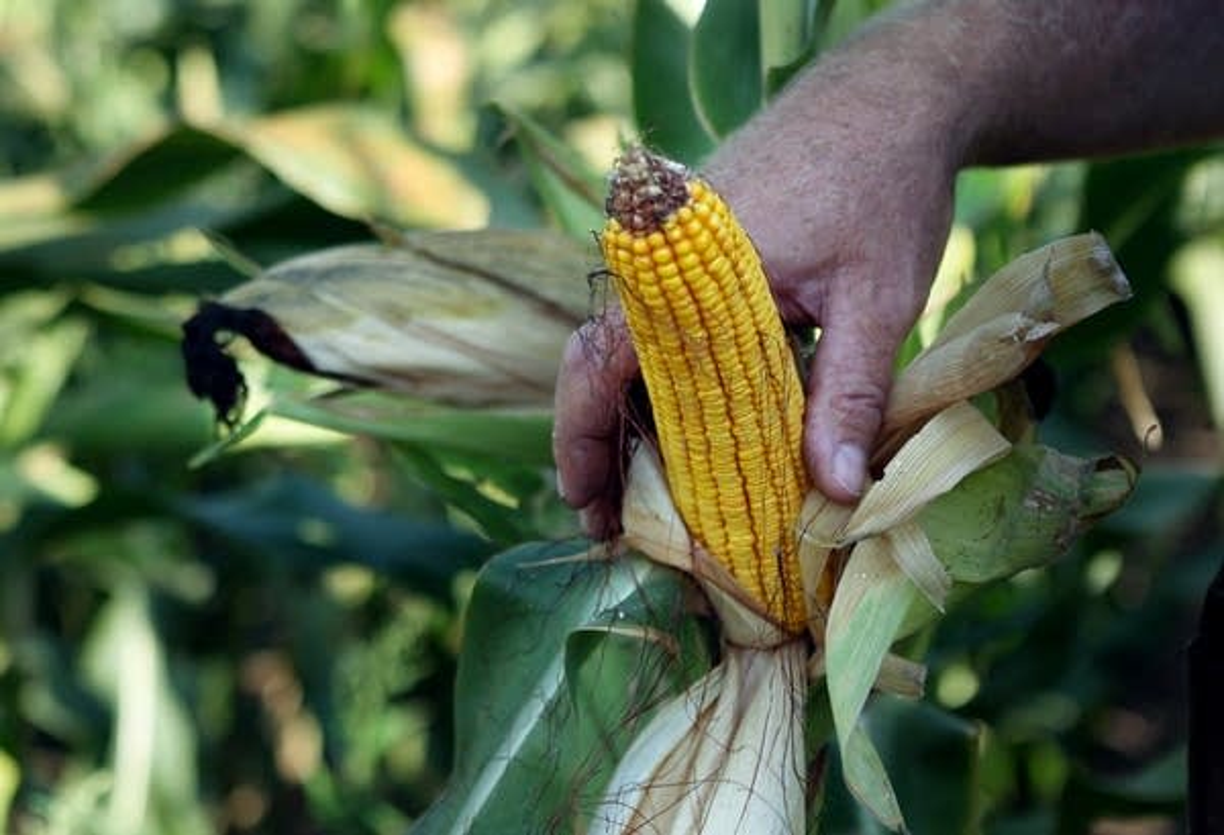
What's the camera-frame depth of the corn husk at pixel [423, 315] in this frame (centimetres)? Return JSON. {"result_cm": 107.0}
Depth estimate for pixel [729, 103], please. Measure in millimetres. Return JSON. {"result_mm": 1139}
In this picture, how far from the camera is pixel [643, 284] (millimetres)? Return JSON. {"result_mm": 859}
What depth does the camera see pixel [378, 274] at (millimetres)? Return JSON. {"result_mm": 1083}
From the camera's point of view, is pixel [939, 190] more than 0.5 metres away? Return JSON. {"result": true}
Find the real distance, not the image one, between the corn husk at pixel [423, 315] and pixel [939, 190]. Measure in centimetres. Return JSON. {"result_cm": 21.0}
